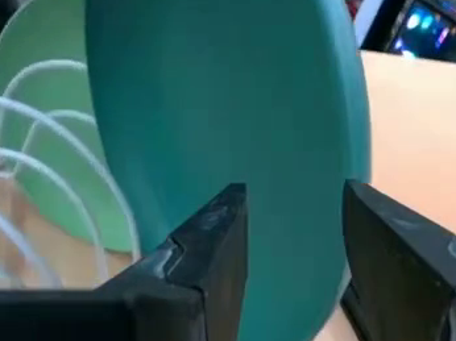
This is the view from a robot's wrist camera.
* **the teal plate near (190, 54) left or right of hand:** left
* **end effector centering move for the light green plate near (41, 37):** 19.8 cm left, 0.0 cm up
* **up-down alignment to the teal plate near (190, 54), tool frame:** 1.6 cm up
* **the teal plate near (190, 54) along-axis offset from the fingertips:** 12.3 cm
